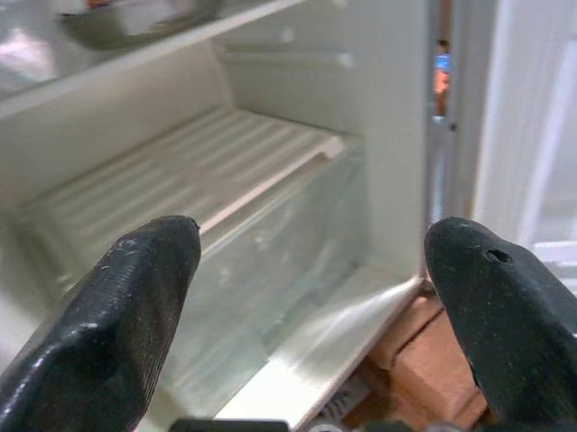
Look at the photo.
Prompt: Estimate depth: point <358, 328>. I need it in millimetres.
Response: 514

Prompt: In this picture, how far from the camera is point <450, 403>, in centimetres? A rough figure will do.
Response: 47

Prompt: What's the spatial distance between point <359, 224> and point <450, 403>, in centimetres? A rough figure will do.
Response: 26

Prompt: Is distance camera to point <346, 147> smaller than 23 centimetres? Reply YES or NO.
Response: NO

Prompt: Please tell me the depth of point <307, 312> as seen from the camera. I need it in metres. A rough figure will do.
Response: 0.54

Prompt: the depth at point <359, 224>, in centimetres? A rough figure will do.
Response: 56

